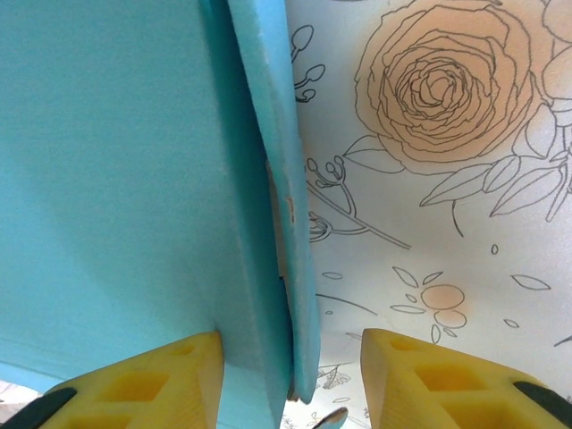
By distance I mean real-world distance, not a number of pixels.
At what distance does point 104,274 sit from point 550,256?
0.411ft

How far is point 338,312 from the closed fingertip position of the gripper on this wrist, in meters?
0.042

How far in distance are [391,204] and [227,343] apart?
0.198 feet

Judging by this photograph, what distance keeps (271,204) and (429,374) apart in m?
0.054

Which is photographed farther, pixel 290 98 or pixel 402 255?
pixel 402 255

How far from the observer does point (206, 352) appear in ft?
0.257

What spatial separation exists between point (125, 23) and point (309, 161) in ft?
0.178

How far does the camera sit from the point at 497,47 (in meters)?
0.070

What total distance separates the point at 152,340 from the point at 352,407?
10.6 cm

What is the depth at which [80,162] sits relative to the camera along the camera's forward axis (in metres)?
0.085

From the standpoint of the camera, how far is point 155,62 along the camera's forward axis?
6.6 cm

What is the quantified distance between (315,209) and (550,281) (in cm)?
6.8

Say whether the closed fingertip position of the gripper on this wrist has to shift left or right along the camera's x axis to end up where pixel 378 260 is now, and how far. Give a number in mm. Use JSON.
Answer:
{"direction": "right", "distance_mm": 27}

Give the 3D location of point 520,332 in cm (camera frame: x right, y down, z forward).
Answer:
(7.3, 3.7, 10.8)

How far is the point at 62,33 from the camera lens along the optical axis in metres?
0.069

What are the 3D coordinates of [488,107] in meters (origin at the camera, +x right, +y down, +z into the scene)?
(0.044, -0.024, 0.077)

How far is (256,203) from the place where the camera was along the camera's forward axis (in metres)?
0.084

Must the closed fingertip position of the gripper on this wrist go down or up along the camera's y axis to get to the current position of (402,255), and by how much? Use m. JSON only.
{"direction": "up", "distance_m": 0.023}

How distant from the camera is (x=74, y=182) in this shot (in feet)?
0.292

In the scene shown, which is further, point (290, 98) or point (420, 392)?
point (290, 98)

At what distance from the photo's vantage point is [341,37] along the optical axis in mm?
79

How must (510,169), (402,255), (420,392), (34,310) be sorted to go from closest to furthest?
(420,392) → (510,169) → (402,255) → (34,310)

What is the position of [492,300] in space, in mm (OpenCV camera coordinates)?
(62, 26, 105)

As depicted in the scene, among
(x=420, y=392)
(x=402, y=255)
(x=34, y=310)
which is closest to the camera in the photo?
(x=420, y=392)

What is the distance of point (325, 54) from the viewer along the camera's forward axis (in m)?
0.082

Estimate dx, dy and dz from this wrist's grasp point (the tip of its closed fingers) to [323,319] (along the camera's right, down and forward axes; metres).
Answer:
(0.012, 0.006, 0.043)
